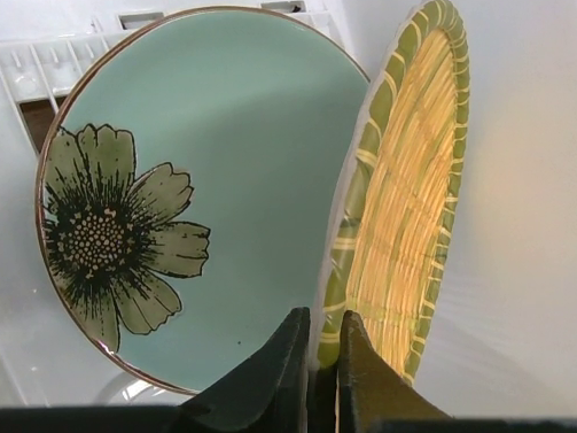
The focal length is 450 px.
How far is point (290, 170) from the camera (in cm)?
25.5
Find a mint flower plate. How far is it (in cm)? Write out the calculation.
Position in the image: (194, 156)
Opposite edges: (141, 377), (232, 7)
Apparent size = sqrt((232 - 141)^2 + (377 - 7)^2) = 381 px
Real size ≈ 18.2 cm
Depth = focal length * real size / apparent size = 450 * 18.2 / 381 = 21.5 cm
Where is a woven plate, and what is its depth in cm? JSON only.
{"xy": [397, 216], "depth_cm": 18.7}
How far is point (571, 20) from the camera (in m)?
0.185
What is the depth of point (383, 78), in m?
0.124
